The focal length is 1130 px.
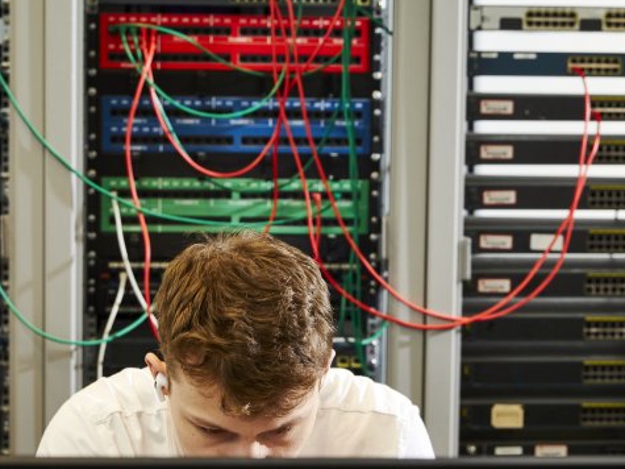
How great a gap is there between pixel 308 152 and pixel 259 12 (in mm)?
371

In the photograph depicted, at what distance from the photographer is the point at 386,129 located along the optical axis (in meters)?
2.76

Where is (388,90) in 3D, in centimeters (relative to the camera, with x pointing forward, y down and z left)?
(271, -35, -18)

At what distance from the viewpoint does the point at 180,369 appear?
1.28 m

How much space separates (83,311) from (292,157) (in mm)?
632

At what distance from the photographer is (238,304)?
49.2 inches

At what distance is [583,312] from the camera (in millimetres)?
2849

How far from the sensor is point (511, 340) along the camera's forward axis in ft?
9.29

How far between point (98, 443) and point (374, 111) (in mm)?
1430

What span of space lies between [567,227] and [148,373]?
1.46m

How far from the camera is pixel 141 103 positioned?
273 cm

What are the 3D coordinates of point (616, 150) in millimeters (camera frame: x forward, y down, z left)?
(2815, -208, -756)

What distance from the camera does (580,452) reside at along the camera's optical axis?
9.38 ft

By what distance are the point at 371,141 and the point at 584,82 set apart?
21.4 inches

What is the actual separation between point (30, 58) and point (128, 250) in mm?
513

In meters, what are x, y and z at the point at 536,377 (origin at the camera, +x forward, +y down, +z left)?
(2.83, 0.36, -0.56)

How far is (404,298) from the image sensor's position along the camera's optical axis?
2.67 metres

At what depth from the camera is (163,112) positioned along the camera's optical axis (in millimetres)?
2704
